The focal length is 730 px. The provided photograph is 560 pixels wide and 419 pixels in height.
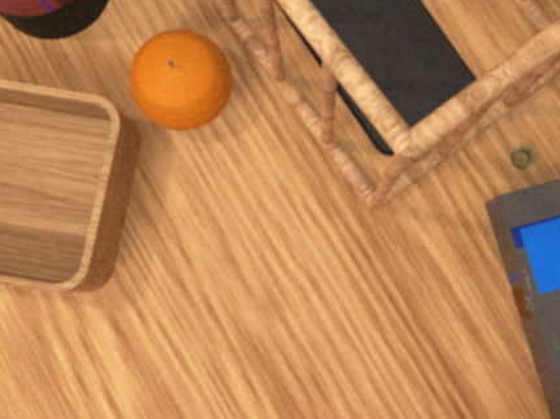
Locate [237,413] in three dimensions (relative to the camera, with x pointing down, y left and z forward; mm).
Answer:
(120, 25, 443)

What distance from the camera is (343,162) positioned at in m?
0.444

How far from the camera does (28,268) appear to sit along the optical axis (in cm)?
45.6

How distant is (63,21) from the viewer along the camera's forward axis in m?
0.453

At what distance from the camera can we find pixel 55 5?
431 mm

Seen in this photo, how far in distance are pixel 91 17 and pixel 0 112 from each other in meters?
0.082

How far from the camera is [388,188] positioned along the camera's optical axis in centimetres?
35.9

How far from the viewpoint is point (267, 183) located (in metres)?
0.457

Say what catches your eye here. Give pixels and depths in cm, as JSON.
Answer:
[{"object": "tray", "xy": [20, 183], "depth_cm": 46.3}, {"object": "phone", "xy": [371, 16], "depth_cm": 45.7}]

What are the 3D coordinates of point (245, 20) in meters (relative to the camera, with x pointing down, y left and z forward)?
(-0.120, 0.022, 0.461)

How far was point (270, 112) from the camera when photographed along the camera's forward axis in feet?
1.516

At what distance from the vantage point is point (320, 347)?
444 mm
